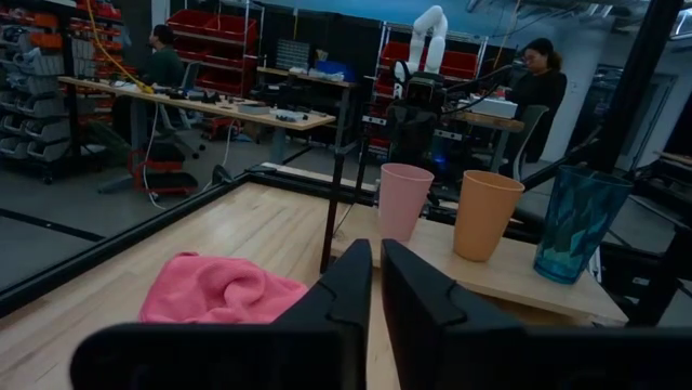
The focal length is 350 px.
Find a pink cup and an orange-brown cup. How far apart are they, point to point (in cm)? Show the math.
Pink cup: at (404, 180), depth: about 50.8 cm
Orange-brown cup: at (491, 193), depth: about 47.8 cm
Gap in the image plane: about 11.6 cm
Depth gap = 50.8 - 47.8 = 3.0 cm
Total distance = sqrt(gap in the image plane^2 + depth gap^2) = sqrt(11.6^2 + 3.0^2) = 12.0 cm
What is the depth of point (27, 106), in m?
2.287
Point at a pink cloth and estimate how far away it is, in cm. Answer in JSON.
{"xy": [210, 288], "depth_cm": 40.0}
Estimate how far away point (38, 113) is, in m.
2.302
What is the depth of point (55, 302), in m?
0.368
